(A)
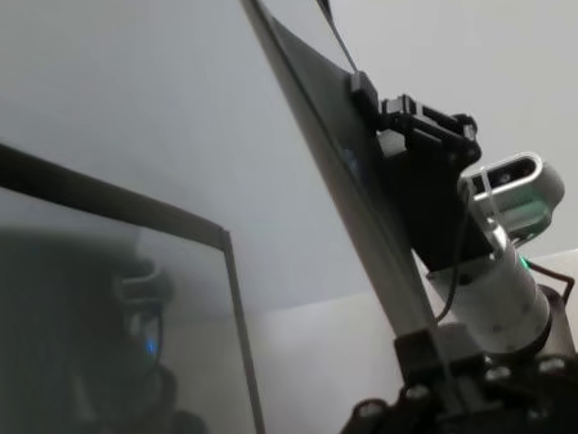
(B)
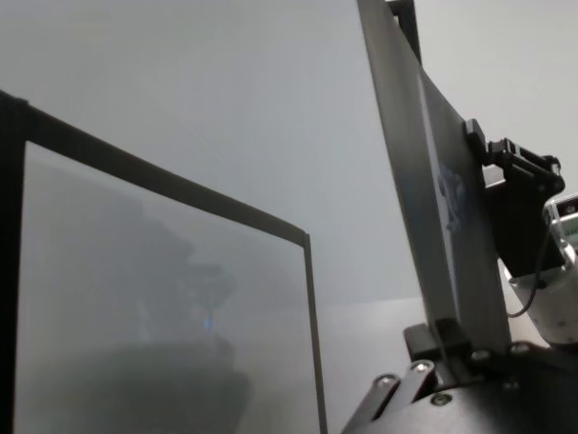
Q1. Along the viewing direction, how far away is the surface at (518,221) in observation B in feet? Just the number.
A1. 1.8

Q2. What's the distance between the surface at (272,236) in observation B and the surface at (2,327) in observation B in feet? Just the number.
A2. 0.8

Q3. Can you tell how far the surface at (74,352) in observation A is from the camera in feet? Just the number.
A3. 0.8

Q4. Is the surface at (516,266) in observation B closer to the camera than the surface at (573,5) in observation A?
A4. yes

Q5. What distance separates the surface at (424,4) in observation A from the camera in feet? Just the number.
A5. 5.3

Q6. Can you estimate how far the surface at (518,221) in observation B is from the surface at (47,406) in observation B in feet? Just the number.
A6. 1.5

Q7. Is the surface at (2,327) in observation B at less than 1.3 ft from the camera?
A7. yes

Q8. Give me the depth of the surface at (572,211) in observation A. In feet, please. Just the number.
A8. 4.8

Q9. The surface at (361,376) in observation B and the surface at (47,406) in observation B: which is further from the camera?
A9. surface at (361,376) in observation B

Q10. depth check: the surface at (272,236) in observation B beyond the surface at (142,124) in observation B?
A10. yes

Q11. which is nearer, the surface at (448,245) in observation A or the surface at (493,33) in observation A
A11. surface at (448,245) in observation A

